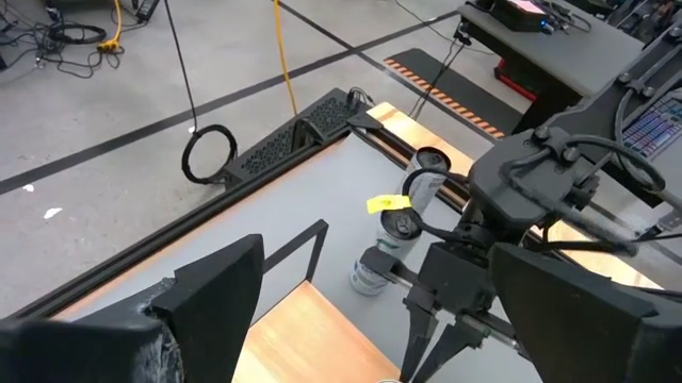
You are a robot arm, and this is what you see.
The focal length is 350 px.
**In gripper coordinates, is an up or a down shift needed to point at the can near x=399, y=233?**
down

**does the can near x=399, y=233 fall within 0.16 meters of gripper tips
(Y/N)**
N

